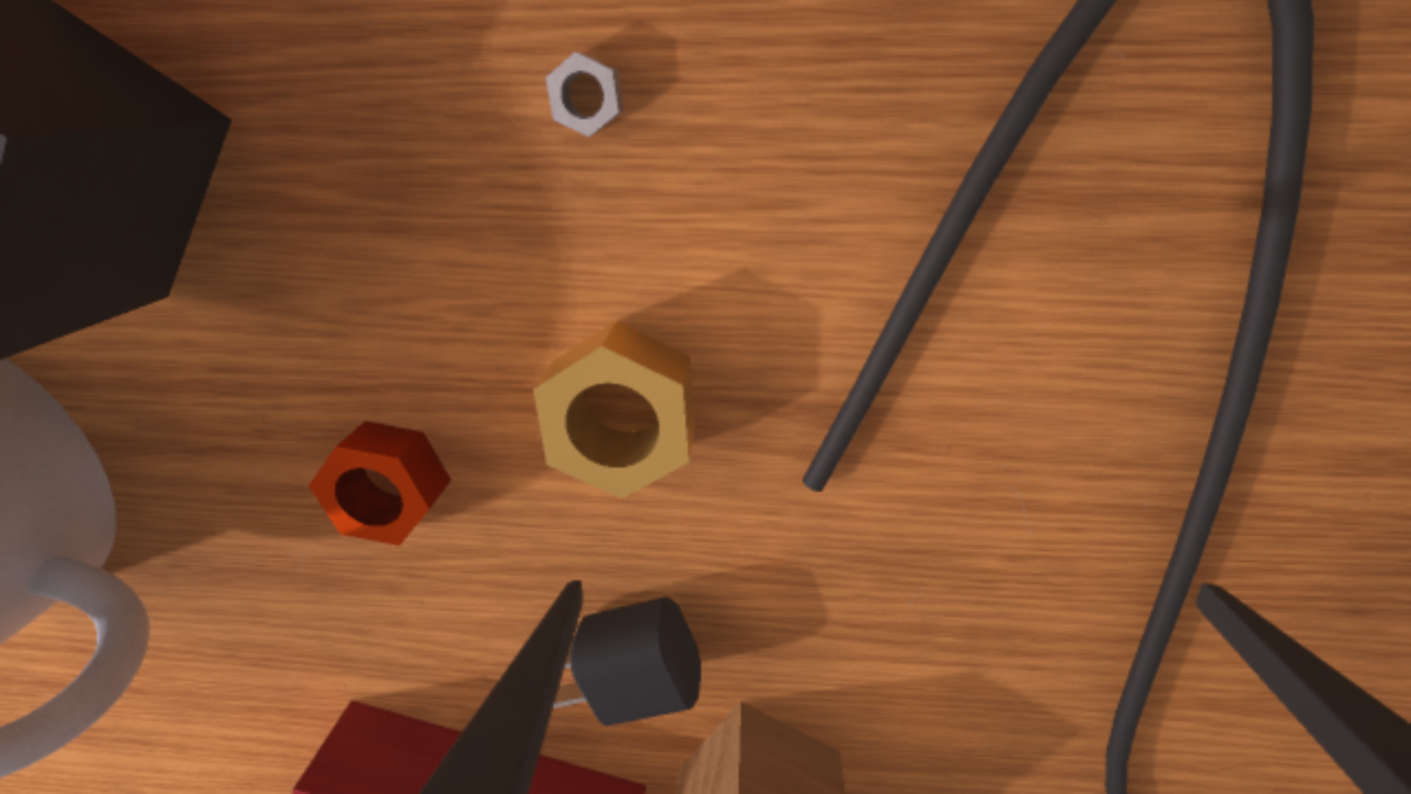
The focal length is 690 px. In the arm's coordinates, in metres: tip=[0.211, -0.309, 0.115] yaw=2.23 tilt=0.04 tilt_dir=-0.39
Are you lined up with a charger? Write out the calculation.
Charger: at (633, 662)
Going straight down, the gripper lands at: (843, 421)
Gap right in the image ≈ -0.049 m
Gap up in the image ≈ -0.060 m
Image right, in the arm's axes = (cos(yaw), sin(yaw)) = (cos(2.23), sin(2.23)) = (-0.612, 0.790)
Image up, in the arm's axes = (-sin(yaw), cos(yaw)) = (-0.790, -0.612)
Move = gap right × image right + gap up × image up = -0.049 × (-0.612, 0.790) + (-0.060) × (-0.790, -0.612) = (0.077, -0.002) m
Target = tip + move = (0.211, -0.309) + (0.077, -0.002) = (0.288, -0.311) m
Distance to move = √(0.077² + (-0.002)²) = 0.077 m
Lined up (within 0.02 m)? 0.077 ≥ 0.02, so no
